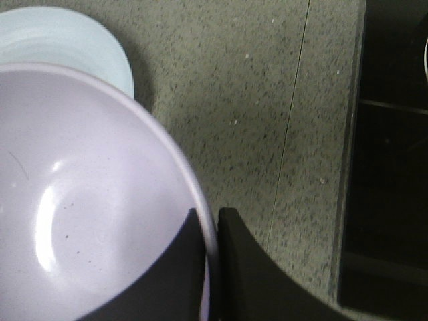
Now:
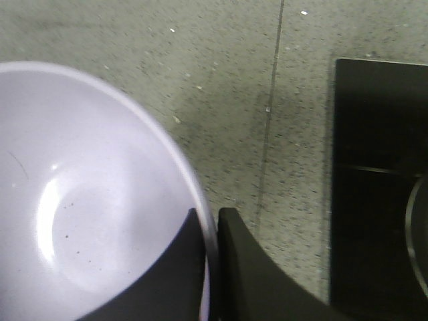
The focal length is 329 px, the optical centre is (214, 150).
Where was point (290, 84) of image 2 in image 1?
out of view
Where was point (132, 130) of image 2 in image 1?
moved
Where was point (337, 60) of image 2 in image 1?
out of view
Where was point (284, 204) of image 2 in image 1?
[324, 40]
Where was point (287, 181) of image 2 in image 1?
[327, 24]
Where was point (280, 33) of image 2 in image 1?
out of view
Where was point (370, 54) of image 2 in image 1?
out of view
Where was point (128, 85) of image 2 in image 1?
out of view
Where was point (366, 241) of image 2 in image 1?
[392, 65]
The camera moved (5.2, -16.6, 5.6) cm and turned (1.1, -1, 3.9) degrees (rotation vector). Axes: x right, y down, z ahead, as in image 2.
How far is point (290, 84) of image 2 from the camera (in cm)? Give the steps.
Match in image 1: out of view, so can't triangulate
Depth by eye ~ 34.0 cm
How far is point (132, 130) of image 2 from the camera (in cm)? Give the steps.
Match in image 1: it moved, so can't triangulate
Depth by eye ~ 13.7 cm
